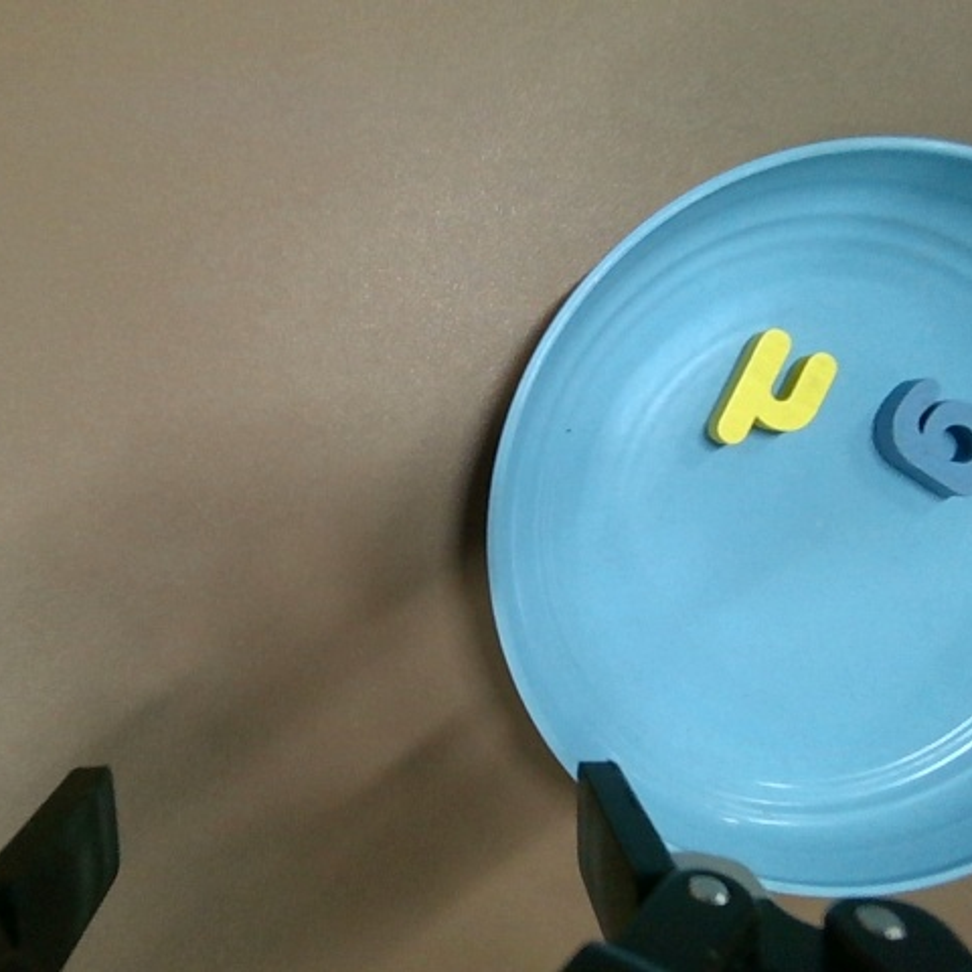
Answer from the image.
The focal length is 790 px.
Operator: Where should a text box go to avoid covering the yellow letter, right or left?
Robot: Left.
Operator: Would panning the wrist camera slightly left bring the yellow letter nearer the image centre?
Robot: No.
